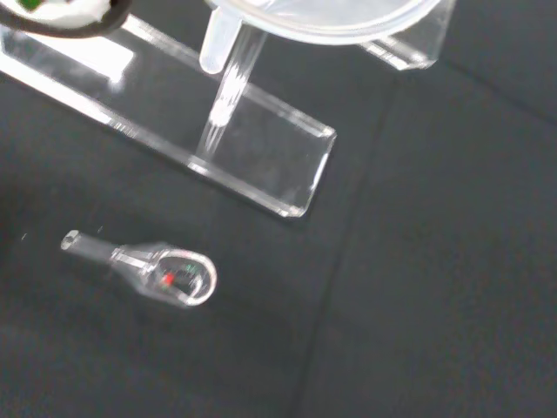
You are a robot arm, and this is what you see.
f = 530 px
Question: From where the camera sits, does the point at column 446, row 141 lie nearer than the point at column 479, row 313?
Answer: no

Question: Camera-to-point at column 24, row 232 range? Report lengths in centimetres.
Answer: 36.8 cm

Question: what depth is the point at column 520, row 231 at
Report lengths in centimetres.
Answer: 52.8 cm

Question: Check whether the distance from the camera to the point at column 494, row 223 is below 120 cm.
Answer: yes

